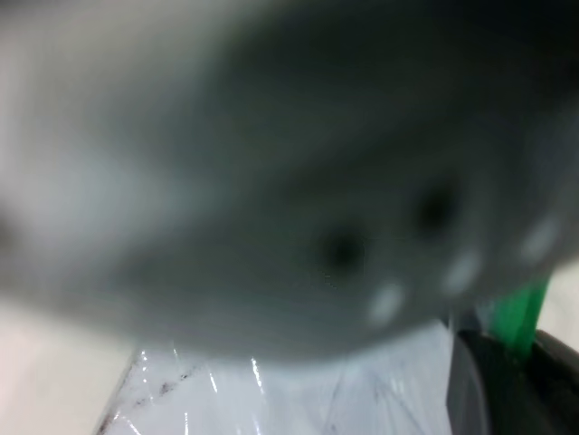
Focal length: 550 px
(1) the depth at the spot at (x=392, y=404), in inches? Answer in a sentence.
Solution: In camera coordinates, the spot at (x=392, y=404) has a depth of 10.9 inches.
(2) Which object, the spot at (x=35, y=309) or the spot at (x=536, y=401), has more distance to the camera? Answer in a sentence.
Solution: Of the two, the spot at (x=35, y=309) and the spot at (x=536, y=401), the farther is the spot at (x=35, y=309).
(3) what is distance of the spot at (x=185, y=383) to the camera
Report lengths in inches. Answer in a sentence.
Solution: The distance between the lens and the spot at (x=185, y=383) is 11.1 inches.
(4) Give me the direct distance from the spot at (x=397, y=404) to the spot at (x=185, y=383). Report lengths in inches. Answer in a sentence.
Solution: The distance separating the spot at (x=397, y=404) and the spot at (x=185, y=383) is roughly 4.2 inches.
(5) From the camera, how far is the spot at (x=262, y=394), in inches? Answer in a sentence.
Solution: As far as I can tell, the spot at (x=262, y=394) is 11.0 inches from the camera.
